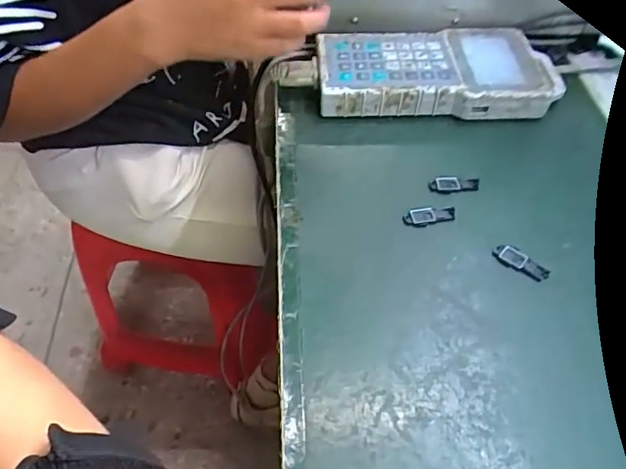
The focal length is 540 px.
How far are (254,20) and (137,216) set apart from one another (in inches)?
12.24

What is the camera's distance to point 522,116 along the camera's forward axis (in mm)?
487

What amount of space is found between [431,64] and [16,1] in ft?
1.205

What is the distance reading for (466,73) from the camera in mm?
487

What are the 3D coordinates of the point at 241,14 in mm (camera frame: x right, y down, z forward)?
(-56, -171, 420)

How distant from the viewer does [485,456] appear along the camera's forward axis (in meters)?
0.305

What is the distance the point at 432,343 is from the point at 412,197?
12.5cm

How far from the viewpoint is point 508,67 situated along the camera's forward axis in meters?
0.495

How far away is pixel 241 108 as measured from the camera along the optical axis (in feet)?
2.592

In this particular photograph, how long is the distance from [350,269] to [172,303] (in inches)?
34.53

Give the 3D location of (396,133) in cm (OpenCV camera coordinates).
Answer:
(7.5, -9.0, 48.2)

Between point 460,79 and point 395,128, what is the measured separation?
7.1cm

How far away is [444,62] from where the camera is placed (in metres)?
0.496

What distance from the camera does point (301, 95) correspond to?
0.497 metres

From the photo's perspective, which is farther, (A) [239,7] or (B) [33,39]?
(B) [33,39]

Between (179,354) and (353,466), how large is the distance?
0.744 meters

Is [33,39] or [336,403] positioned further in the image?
[33,39]

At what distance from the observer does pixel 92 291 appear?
91.0cm

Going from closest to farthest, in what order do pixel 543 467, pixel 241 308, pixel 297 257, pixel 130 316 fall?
1. pixel 543 467
2. pixel 297 257
3. pixel 241 308
4. pixel 130 316

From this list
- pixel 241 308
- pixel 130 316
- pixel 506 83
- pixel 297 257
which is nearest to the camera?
pixel 297 257

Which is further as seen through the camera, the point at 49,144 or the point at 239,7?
the point at 49,144

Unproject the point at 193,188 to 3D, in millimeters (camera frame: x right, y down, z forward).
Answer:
(-143, -55, 649)

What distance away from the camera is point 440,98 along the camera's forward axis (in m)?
0.476
